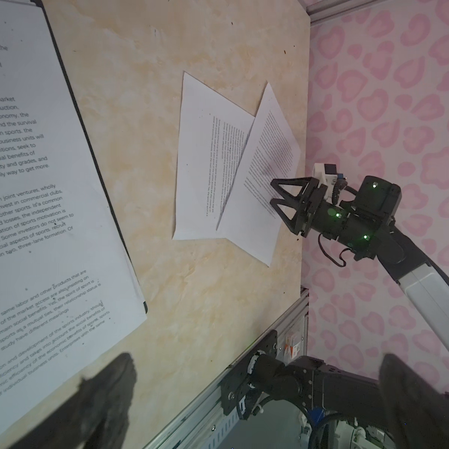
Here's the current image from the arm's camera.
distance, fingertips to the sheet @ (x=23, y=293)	22.7 cm
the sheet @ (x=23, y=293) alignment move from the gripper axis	19.3 cm to the left / 5.7 cm down
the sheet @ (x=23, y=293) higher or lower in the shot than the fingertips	higher
